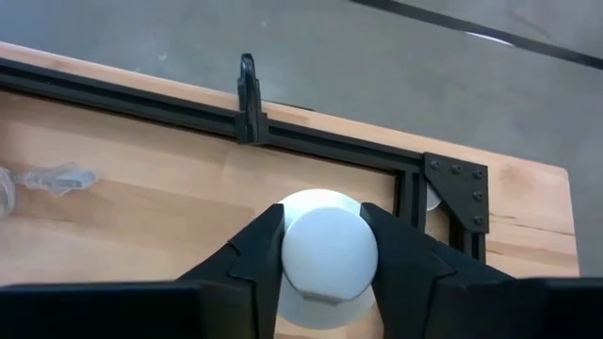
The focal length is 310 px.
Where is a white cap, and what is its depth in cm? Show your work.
Location: (330, 243)
Endpoints: (282, 258), (377, 260)
Apparent size = √((377 − 282)² + (260 − 258)²) = 95 px
Actual size ≈ 2.6 cm
Depth = focal length × actual size / apparent size = 310 × 2.6 / 95 = 8.5 cm
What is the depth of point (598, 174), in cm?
148.4
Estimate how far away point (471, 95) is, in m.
1.476
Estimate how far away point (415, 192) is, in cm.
26.5
